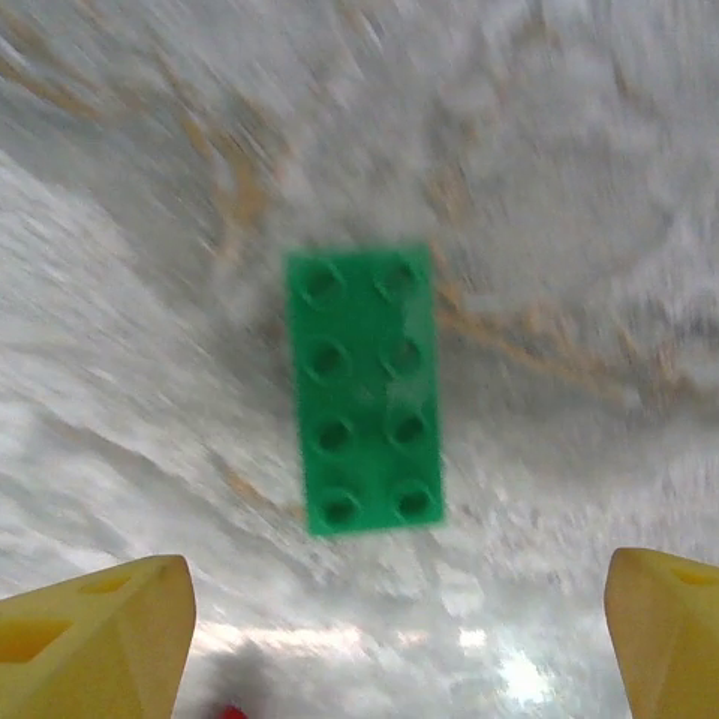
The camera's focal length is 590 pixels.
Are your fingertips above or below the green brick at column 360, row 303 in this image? below
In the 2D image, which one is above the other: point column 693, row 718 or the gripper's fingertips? the gripper's fingertips
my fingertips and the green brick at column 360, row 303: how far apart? 57 millimeters
